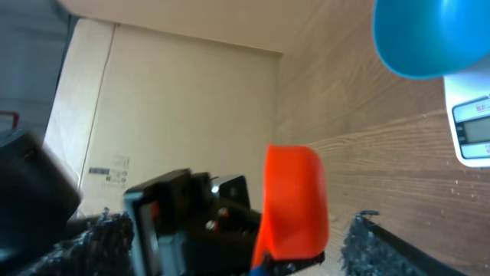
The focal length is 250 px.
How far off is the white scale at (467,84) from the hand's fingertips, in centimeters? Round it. Close to 28 centimeters.
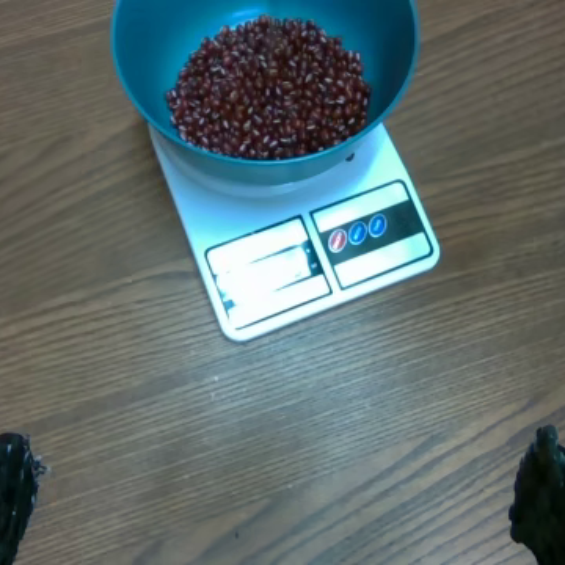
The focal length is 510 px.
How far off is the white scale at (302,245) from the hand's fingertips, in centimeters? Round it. Close to 24 centimeters.
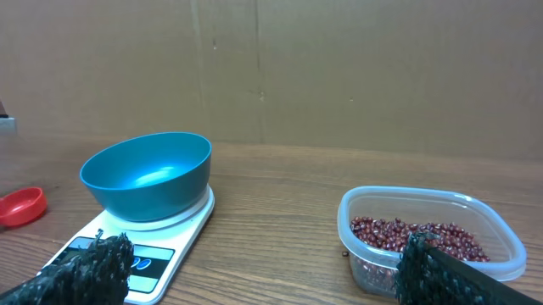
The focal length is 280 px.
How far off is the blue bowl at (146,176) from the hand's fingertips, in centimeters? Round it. Close to 40 centimeters.
